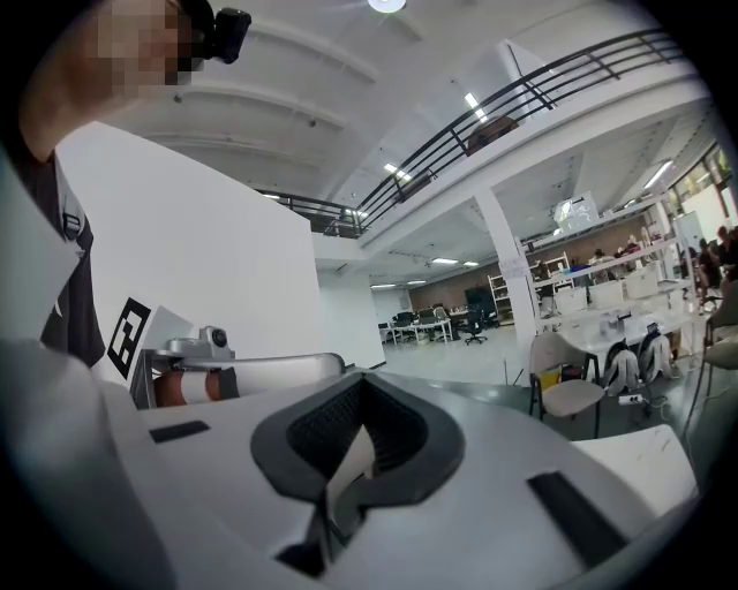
Along the optical axis, pixel column 434, row 310 is offset behind pixel column 489, row 209 by 11.2ft.
In this photo, of pixel column 322, row 272 and pixel column 225, row 296, the more distant one is pixel column 322, row 272.
Between pixel column 488, row 157 and pixel column 316, row 349, the object deeper in the scene is pixel column 488, row 157.
